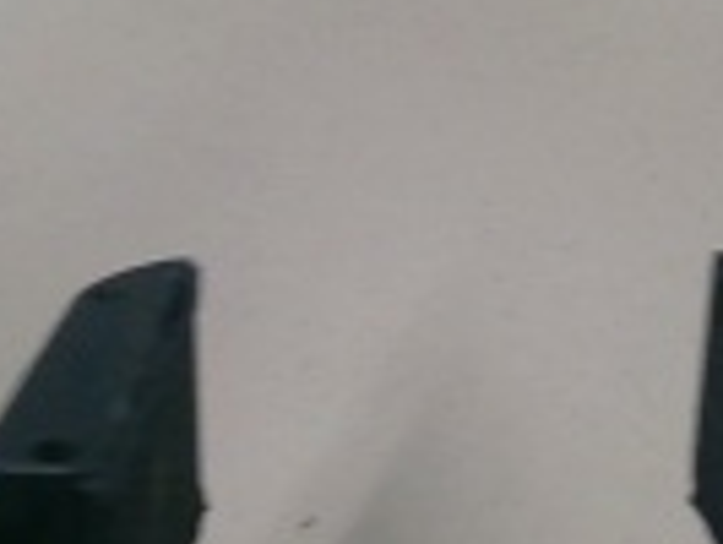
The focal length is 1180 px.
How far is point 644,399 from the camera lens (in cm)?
16.0

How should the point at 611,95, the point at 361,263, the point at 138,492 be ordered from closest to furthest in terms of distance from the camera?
the point at 138,492 → the point at 361,263 → the point at 611,95

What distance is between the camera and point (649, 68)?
0.656 ft

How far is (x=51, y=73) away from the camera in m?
0.199

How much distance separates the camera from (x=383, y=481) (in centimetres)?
15.3

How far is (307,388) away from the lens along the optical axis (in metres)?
0.161

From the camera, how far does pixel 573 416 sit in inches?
6.26

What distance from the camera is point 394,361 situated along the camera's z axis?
164 millimetres

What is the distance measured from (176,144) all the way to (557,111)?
6.2cm

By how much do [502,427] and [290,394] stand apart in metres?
0.029

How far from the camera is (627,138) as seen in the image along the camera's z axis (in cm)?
19.0

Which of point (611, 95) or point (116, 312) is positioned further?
point (611, 95)

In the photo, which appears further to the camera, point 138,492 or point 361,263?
point 361,263

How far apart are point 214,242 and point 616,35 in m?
0.080

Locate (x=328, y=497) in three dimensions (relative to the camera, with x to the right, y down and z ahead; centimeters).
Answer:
(-0.4, 2.9, 15.1)

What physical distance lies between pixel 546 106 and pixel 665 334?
4.7 centimetres

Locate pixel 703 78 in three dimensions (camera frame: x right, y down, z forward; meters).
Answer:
(0.057, -0.032, 0.198)

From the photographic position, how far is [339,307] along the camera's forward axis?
0.170 meters

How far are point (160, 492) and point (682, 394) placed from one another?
96 millimetres

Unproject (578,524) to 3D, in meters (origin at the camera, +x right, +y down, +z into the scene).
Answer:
(0.027, 0.032, 0.149)

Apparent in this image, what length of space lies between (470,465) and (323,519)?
21 millimetres

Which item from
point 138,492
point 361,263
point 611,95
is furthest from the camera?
point 611,95

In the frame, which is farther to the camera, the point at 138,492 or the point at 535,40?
the point at 535,40
